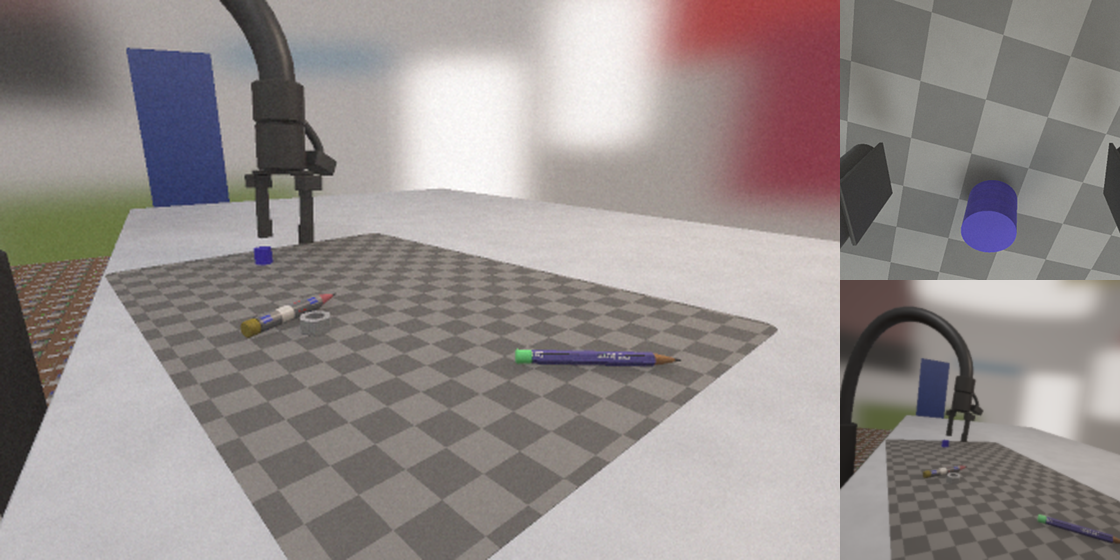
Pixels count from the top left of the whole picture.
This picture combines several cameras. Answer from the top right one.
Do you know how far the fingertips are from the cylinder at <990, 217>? about 0.029 m
